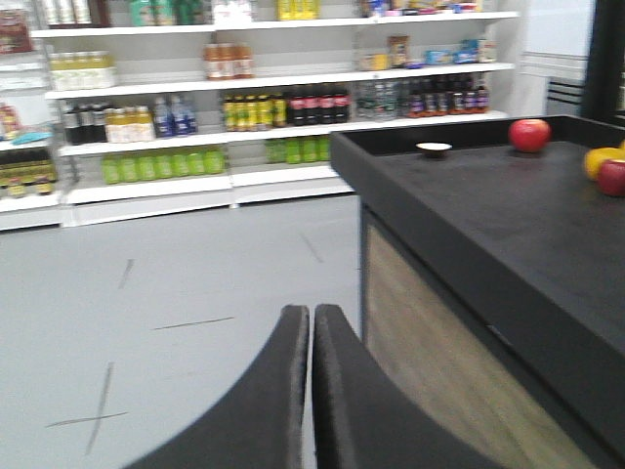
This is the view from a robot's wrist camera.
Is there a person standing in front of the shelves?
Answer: No, nobody is standing in front of the shelves.
How much is the distance from the spot at pixel (598, 161) to the point at (313, 17)?
Answer: About 2.21 meters.
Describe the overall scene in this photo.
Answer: The photo shows a store-like space with a pale floor and white shelves along the back, stocked with rows of bottles and other packaged goods. On the right is a long counter with a black top that holds a small dish and some round, fruit-like items in red and yellow. Dark gripper fingers reach into view from the bottom.
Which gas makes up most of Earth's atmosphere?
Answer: Nitrogen makes up most of Earth's atmosphere.
Please report the distance between the lens and the spot at pixel (598, 161).
Answer: About 1.05 meters.
Tell me the distance from the viewpoint to the point at (155, 58).
Answer: About 2.98 meters.
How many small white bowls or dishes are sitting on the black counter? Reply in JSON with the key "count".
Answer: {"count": 1}
